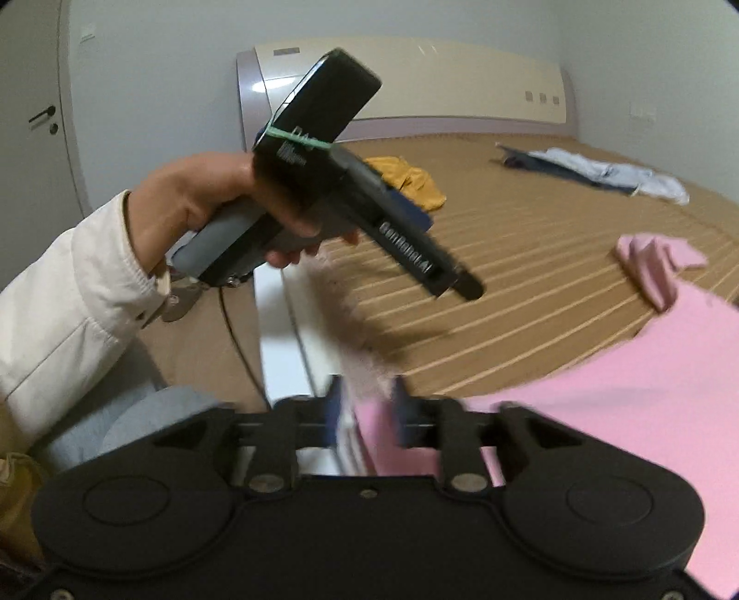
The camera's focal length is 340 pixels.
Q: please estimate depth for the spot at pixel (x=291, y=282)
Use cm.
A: 39.4 cm
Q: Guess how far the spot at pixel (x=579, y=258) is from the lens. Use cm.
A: 40.9 cm
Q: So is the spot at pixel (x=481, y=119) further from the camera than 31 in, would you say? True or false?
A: True
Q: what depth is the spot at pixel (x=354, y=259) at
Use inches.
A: 17.2 in
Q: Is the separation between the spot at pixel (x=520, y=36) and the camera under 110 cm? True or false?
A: False
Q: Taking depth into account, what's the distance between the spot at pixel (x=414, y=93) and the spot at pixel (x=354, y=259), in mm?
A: 1351 mm
